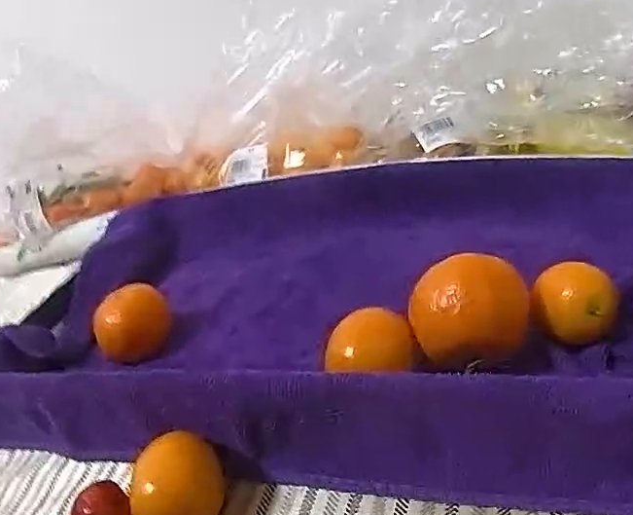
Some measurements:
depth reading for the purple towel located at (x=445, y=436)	159 mm
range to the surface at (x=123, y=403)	214 mm
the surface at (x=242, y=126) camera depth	512 mm
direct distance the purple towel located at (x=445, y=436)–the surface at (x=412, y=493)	25 mm
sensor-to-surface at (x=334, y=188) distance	373 mm
